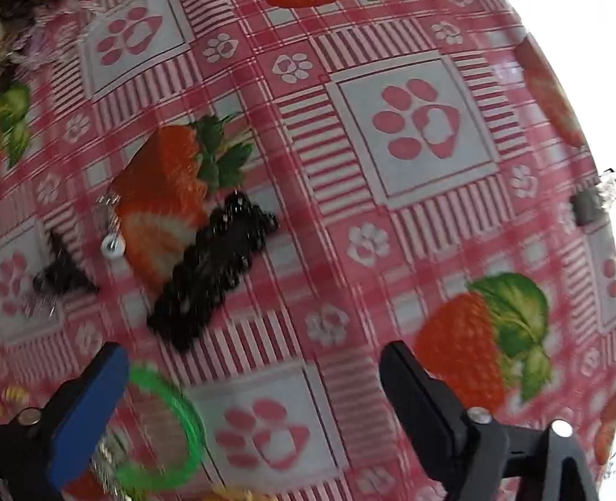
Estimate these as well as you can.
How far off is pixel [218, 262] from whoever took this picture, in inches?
5.8 inches
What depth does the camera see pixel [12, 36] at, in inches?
5.9 inches
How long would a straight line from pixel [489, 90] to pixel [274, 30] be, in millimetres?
124 millimetres
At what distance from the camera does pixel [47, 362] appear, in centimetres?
15.3 centimetres
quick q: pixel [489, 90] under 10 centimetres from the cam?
no
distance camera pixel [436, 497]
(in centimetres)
15.1 centimetres
